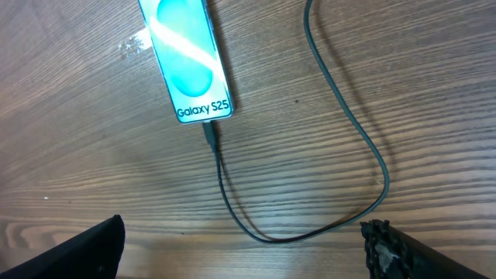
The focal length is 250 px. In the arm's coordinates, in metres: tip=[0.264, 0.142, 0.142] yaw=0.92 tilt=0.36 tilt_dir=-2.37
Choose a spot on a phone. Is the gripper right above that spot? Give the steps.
Phone: pixel (178, 22)
Going straight down, the gripper lands at: (305, 119)
Error right in the image ≈ -0.122 m
Error up in the image ≈ 0.082 m
Image right, in the arm's axes = (cos(yaw), sin(yaw)) = (cos(0.92), sin(0.92)) = (0.606, 0.796)
Image up, in the arm's axes = (-sin(yaw), cos(yaw)) = (-0.796, 0.606)
Move = error right * image right + error up * image up = -0.122 * (0.606, 0.796) + 0.082 * (-0.796, 0.606) = (-0.139, -0.047) m
Goal = tip + move = (0.264, 0.142) + (-0.139, -0.047) = (0.125, 0.095) m
Distance to move = sqrt((-0.139)^2 + (-0.047)^2) = 0.147 m
Lined up (within 0.02 m)? 0.147 >= 0.02, so no
